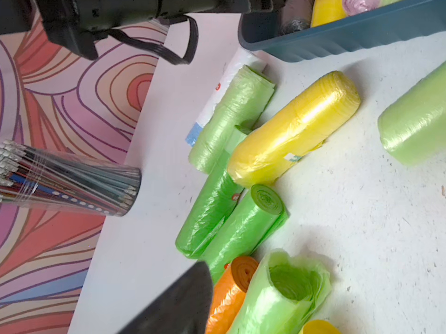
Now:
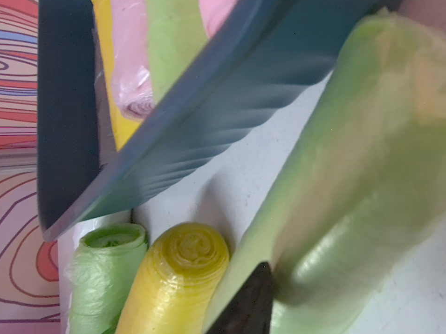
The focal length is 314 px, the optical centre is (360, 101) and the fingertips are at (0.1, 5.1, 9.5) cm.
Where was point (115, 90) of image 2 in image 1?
out of view
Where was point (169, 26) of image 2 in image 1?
out of view
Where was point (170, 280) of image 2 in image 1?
[340, 90]
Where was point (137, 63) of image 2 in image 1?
out of view
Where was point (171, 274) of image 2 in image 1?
[341, 88]
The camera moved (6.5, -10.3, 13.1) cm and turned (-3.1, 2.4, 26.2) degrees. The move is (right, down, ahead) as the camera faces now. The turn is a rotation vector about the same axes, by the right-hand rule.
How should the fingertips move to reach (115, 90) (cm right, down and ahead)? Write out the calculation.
Same point in image 1: out of view, so can't triangulate
Estimated depth ≈ 18.8 cm
Right of the camera = (x - centre x) * depth / focal length = (115 - 360) * 18.8 / 314 = -14.7 cm
Down from the camera = (y - centre y) * depth / focal length = (90 - 101) * 18.8 / 314 = -0.7 cm
Offset = (right, down, depth) - fingertips = (-14.7, -0.7, 18.8) - (0.1, 5.1, 9.5) = (-14.8, -5.8, 9.3) cm
If I closed now, would that point be between the fingertips? no
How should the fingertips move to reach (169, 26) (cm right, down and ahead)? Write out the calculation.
Same point in image 1: out of view, so can't triangulate
Estimated depth ≈ 15.8 cm
Right of the camera ≈ -9.6 cm
Down from the camera ≈ -3.5 cm
Offset = (right, down, depth) - fingertips = (-9.6, -3.5, 15.8) - (0.1, 5.1, 9.5) = (-9.7, -8.6, 6.3) cm
If I closed now, would that point be between the fingertips? no
